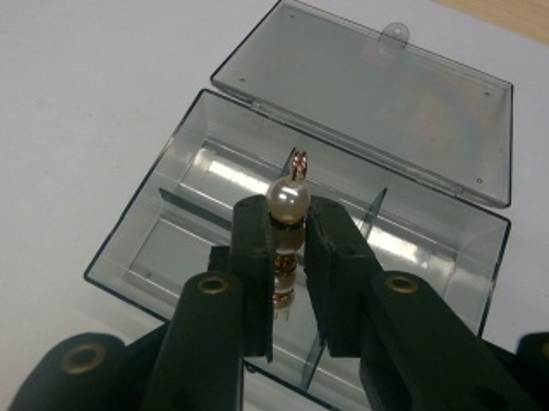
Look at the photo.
Check whether the distance from the camera to the pearl bead ornament @ x=287, y=199 exceeds 200mm. Write 1 for yes and 0 for no.
Answer: 0
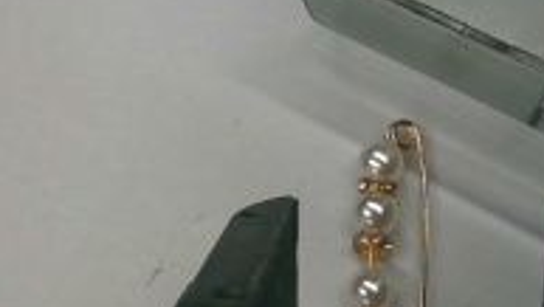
Check whether the distance from the camera to the surface at x=539, y=63 exceeds 170mm. Write 1 for yes and 0 for no.
Answer: 0
